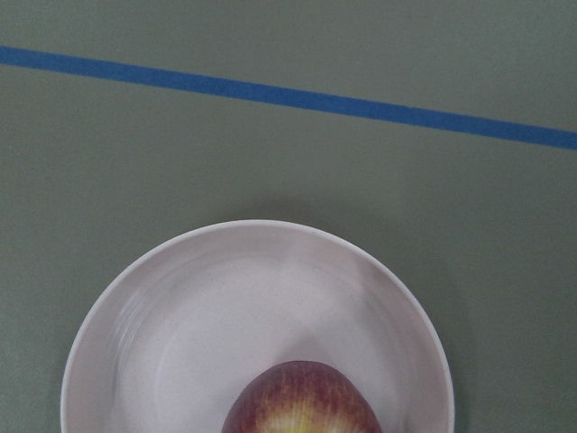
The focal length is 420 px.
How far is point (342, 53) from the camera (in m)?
0.236
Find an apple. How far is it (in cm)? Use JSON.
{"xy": [299, 396], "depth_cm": 18.2}
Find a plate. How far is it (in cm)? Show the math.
Location: (237, 298)
Endpoints: (81, 326), (433, 326)
Size in pixels = 433 - 81 = 352 px
Actual size ≈ 17.8 cm
Distance = focal length * actual size / size in pixels = 420 * 17.8 / 352 = 21.2 cm
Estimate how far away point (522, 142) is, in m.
0.237
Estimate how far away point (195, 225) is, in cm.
23.8
